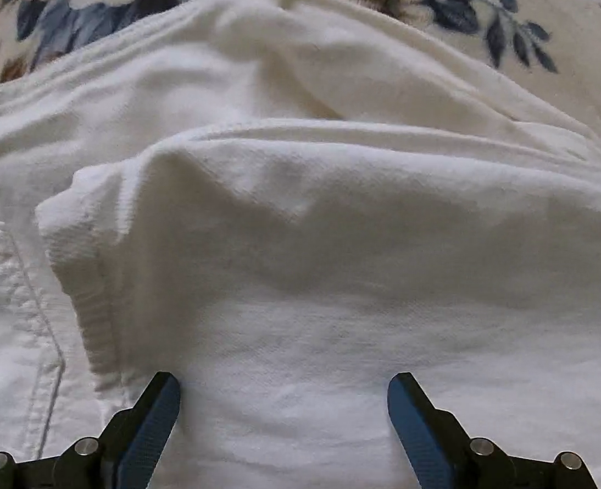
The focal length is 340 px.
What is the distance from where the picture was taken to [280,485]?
9.6 cm

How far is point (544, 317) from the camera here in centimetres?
10.5

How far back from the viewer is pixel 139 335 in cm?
9.7

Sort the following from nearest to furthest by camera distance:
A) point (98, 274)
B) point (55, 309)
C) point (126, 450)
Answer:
point (126, 450)
point (98, 274)
point (55, 309)

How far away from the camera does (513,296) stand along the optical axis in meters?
0.10

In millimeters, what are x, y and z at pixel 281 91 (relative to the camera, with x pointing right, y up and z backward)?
(-7, 63, -129)

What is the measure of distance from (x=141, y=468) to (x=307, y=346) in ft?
0.20

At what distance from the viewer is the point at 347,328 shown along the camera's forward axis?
0.10 metres

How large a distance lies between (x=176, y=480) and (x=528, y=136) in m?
0.20

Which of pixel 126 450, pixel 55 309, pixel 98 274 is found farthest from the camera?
pixel 55 309

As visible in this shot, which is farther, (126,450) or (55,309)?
(55,309)

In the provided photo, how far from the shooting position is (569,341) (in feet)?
0.34

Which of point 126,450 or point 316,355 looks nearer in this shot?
point 126,450

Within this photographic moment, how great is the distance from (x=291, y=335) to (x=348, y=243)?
3.3 centimetres

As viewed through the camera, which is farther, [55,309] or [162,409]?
[55,309]

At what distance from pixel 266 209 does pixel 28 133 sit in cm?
13.0

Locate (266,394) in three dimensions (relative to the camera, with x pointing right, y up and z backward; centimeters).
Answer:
(-1.0, -4.7, -10.0)

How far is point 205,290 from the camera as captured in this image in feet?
0.33

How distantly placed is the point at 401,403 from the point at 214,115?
0.12 meters

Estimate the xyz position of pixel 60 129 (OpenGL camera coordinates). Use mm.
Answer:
(-108, 57, -121)

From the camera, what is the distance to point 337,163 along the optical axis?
9.1cm

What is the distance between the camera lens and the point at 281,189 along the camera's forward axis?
0.09 m

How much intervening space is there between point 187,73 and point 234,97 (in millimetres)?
27
